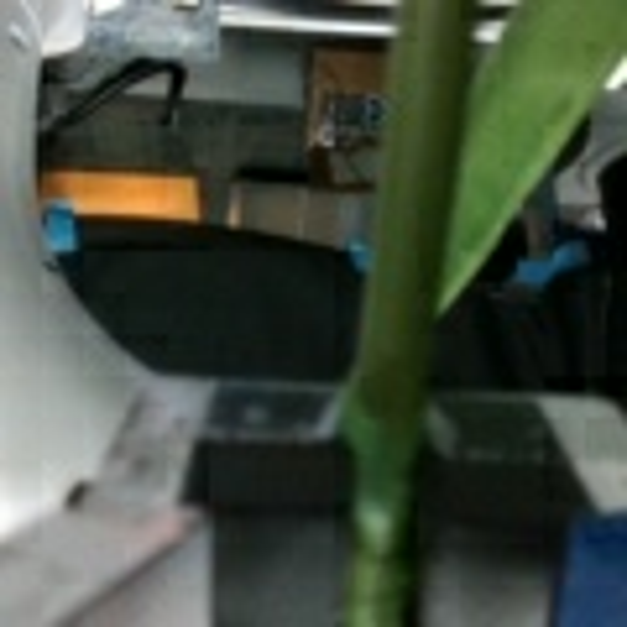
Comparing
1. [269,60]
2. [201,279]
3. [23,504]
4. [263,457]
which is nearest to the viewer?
[263,457]

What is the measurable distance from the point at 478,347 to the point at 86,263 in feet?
1.767

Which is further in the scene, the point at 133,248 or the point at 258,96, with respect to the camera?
the point at 258,96

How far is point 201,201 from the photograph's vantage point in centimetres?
223.9

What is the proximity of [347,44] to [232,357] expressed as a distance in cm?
78.0

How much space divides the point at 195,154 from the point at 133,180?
208 millimetres

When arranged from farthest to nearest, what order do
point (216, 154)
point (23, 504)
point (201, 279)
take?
point (216, 154) > point (201, 279) > point (23, 504)

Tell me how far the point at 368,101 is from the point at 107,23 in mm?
1017

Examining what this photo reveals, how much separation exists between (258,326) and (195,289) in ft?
0.317

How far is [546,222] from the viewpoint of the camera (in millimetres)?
1195

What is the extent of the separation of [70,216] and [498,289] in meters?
0.597

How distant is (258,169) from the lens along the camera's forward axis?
2.147 metres

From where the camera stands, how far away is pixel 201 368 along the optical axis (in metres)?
1.030

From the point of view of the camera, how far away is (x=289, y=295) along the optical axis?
41.34 inches

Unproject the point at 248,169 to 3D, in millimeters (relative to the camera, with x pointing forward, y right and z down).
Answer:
(2146, -245, -456)

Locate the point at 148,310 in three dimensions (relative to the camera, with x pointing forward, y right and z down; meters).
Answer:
(1.037, -0.248, -0.036)

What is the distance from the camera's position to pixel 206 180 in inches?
85.90

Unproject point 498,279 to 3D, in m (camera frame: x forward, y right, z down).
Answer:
(1.228, 0.248, -0.091)

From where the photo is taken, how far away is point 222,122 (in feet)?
6.505

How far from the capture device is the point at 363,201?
2148mm

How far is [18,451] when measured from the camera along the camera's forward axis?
0.253 meters

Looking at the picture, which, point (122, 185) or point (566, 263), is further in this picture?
point (122, 185)

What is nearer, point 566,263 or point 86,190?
point 566,263
